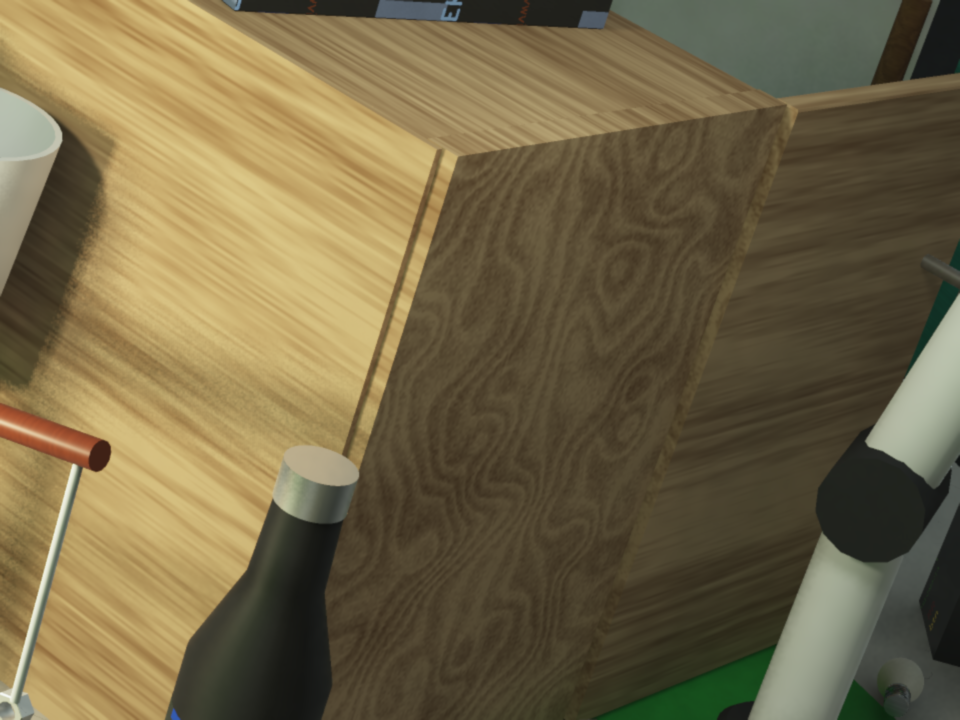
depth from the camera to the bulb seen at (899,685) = 5 feet.
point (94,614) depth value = 4 feet.
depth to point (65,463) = 4 feet.
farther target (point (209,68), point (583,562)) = Point (583,562).
